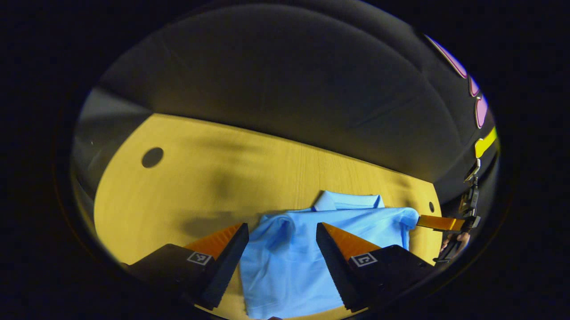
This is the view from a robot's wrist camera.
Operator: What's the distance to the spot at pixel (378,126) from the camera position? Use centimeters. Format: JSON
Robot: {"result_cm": 20.6}
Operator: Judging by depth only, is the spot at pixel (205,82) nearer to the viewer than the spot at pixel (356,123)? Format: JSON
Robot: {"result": true}
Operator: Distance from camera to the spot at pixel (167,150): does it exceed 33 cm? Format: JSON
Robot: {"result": false}
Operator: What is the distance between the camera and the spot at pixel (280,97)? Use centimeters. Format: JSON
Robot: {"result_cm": 18.9}
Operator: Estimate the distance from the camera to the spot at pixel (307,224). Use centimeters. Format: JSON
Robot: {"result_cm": 20.1}
